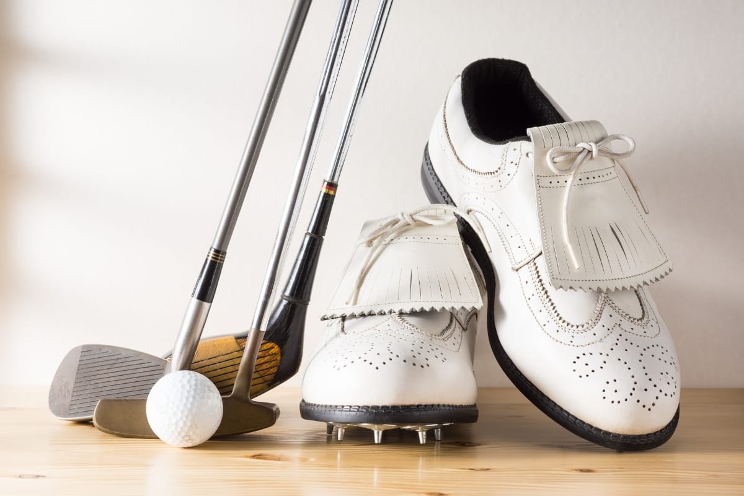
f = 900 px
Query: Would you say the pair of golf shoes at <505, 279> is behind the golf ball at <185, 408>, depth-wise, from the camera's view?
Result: Yes
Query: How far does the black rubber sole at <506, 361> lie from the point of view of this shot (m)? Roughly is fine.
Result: About 0.56 meters
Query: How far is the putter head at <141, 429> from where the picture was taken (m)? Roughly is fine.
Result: About 0.51 meters
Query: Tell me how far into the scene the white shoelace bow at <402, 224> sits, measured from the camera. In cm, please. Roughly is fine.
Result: About 60 centimeters
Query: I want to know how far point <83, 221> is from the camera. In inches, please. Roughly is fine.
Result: About 30 inches
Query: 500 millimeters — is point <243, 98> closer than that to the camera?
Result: No
